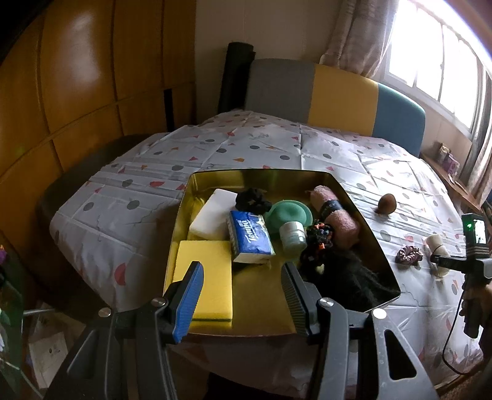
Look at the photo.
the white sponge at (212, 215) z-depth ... 29 cm
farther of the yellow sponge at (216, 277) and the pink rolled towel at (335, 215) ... the pink rolled towel
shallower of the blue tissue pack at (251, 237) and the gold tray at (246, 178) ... the blue tissue pack
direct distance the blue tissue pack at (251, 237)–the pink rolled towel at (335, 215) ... 14 cm
